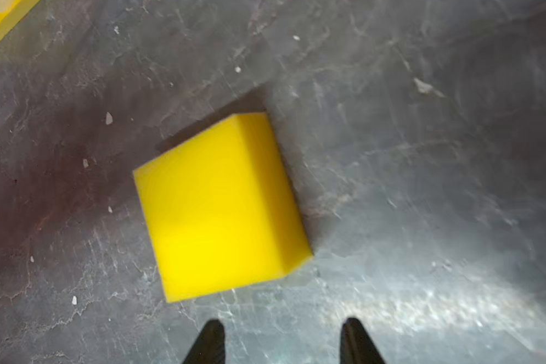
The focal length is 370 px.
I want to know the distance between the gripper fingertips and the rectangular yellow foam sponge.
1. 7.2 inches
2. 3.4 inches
2
